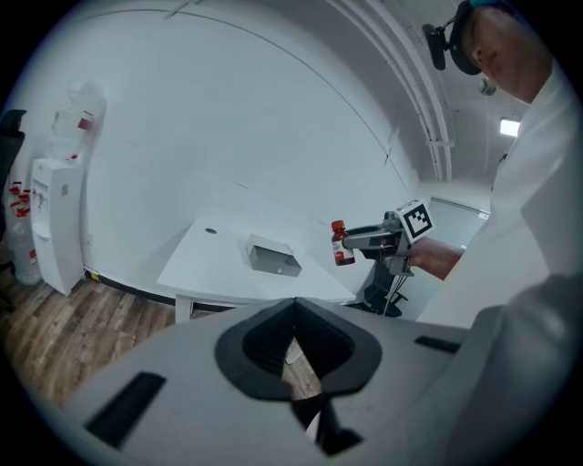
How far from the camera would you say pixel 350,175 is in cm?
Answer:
Approximately 110.4cm.
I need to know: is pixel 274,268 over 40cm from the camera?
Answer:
Yep.
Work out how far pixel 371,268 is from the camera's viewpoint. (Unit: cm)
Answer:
Approximately 184.3cm.
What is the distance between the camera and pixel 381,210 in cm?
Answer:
Approximately 148.7cm.
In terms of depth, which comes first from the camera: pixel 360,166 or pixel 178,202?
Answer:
Pixel 178,202.
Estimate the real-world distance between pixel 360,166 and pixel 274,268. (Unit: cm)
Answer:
Approximately 117.2cm.
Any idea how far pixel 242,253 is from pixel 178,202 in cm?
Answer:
Approximately 49.7cm.
